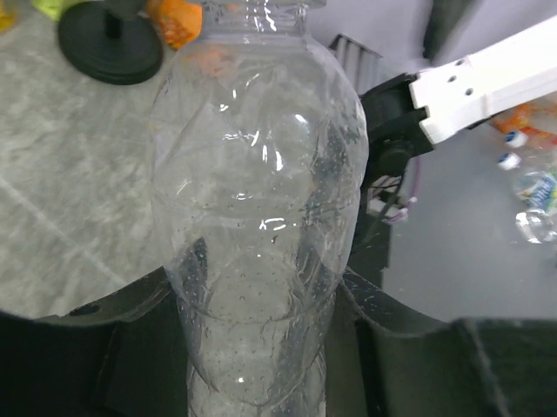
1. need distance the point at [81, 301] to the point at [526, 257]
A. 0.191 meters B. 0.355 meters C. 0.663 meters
C
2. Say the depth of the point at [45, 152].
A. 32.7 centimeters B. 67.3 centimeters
A
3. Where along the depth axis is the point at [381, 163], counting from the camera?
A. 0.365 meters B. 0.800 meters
A
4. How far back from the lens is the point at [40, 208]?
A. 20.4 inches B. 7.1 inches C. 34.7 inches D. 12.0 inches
D
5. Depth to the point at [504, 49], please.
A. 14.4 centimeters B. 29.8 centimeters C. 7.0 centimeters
B
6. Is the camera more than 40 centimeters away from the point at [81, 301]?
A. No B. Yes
A
